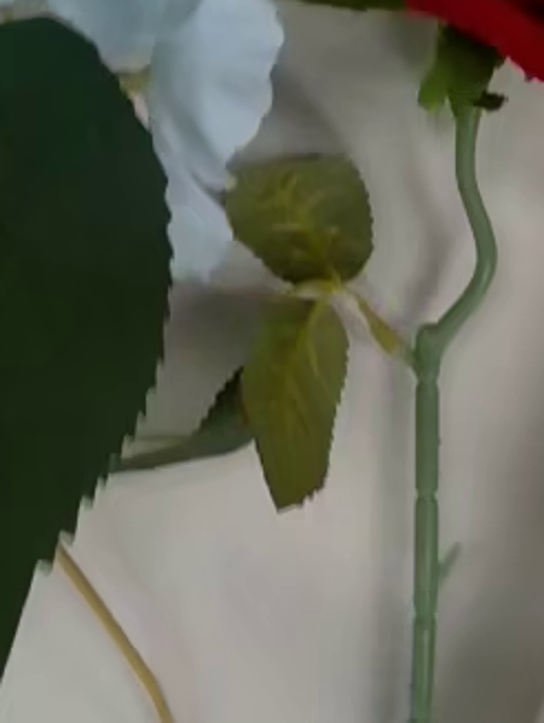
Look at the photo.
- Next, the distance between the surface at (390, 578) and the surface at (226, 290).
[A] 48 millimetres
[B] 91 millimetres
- B
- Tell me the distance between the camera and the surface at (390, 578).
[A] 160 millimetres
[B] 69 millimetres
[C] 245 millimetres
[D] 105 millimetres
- C
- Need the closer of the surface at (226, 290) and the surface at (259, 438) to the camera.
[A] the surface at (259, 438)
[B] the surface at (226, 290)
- A
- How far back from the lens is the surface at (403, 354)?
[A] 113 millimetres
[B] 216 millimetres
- B
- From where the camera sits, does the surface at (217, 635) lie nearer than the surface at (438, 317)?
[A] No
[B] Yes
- A
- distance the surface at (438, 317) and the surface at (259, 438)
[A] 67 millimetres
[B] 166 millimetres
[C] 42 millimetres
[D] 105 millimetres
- A
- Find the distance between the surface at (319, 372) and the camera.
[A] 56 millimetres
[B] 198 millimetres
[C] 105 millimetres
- B
